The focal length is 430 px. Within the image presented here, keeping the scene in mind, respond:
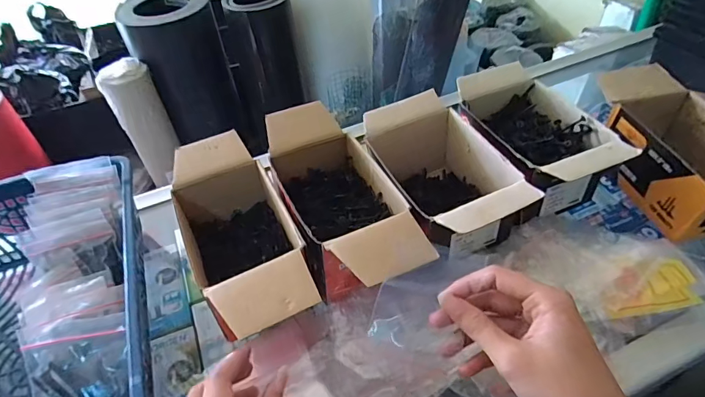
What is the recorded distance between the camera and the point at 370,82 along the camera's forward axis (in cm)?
101.3

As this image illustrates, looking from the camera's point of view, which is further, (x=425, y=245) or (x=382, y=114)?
(x=382, y=114)

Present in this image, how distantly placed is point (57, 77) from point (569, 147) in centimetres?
159.6

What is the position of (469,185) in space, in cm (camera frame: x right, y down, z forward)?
(11.6, -1.2, 43.2)

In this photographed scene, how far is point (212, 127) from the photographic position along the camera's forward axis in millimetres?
1285

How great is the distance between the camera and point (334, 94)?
1.027 metres

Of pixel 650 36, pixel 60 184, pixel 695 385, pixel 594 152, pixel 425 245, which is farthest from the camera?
pixel 695 385

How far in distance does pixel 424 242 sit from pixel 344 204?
4.25 inches

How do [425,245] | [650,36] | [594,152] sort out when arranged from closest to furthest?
[425,245] < [594,152] < [650,36]

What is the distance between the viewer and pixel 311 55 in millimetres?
1282

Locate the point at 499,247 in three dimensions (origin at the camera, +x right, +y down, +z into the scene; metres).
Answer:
(0.132, 0.044, 0.390)

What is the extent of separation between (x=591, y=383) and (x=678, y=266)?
0.184 metres

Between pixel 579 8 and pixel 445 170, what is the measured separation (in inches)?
38.28

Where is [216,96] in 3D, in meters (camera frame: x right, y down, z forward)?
(-0.392, -0.294, 1.253)

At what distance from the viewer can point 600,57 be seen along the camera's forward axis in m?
0.653

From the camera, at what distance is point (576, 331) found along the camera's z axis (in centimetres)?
24.2

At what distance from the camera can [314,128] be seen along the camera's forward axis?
1.405 ft

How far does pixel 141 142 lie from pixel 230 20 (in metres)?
0.399

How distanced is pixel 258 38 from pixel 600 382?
109.8 centimetres

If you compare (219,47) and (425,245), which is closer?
(425,245)

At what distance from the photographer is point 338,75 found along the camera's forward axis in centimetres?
101.4

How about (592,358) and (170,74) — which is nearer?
(592,358)

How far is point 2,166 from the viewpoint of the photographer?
48.60 inches
